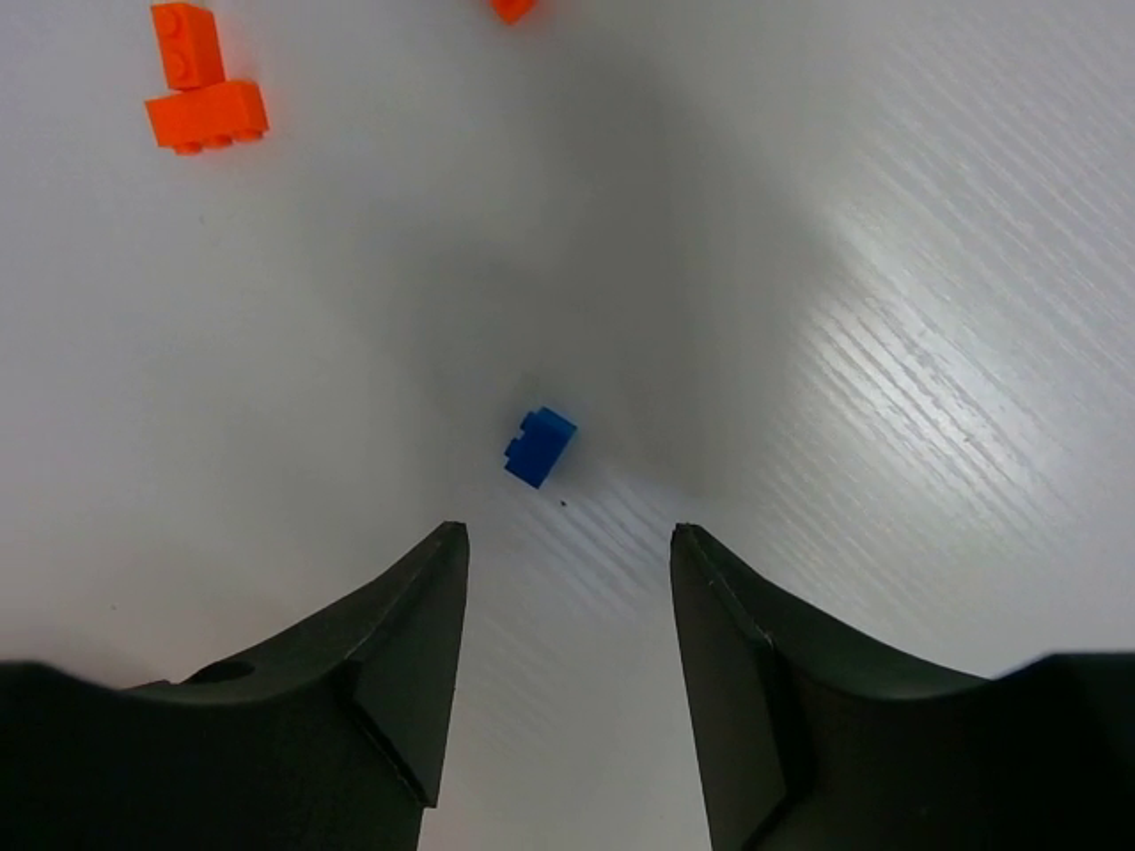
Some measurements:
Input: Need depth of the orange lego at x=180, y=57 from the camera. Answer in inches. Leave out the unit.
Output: 5.7
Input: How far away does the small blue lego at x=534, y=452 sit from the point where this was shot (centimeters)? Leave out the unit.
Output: 16.1
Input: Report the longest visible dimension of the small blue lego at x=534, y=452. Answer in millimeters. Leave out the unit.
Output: 17
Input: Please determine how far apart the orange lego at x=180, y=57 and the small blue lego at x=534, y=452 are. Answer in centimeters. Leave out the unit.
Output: 11.2
